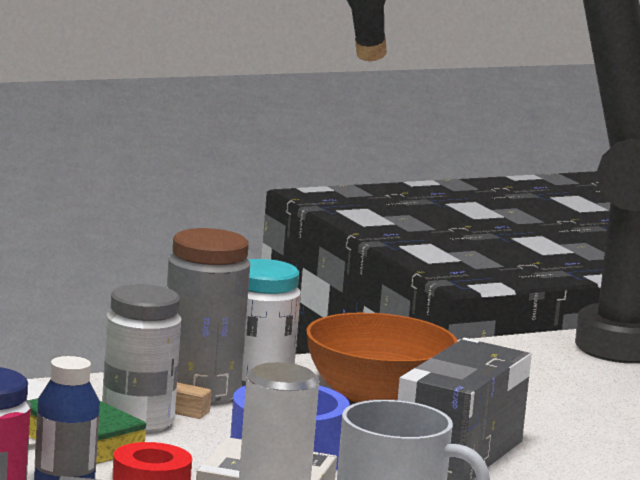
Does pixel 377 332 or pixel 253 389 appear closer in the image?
pixel 253 389

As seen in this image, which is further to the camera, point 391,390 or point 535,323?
point 535,323

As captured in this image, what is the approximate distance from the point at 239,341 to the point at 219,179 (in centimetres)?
383.6

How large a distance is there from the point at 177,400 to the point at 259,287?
0.130m

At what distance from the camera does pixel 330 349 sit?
2101mm

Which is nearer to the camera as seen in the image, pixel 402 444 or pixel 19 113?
pixel 402 444

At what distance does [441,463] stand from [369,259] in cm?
133.7

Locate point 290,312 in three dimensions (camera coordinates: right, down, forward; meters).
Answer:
(-0.026, 0.063, 2.147)

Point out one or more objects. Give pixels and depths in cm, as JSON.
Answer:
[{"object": "jar", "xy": [211, 308], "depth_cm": 207.3}, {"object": "bowl", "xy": [372, 343], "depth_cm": 220.8}]

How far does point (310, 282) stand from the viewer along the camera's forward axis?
332.6cm

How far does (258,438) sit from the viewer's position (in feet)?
5.844

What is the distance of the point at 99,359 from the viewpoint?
4.579 meters

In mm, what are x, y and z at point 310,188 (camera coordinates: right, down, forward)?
(-13, -72, 3446)

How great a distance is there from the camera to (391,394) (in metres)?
2.107

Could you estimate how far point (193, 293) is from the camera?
6.794ft

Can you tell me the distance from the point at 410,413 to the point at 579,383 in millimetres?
378

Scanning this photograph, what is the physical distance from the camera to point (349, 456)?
184.6 cm

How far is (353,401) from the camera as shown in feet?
7.024
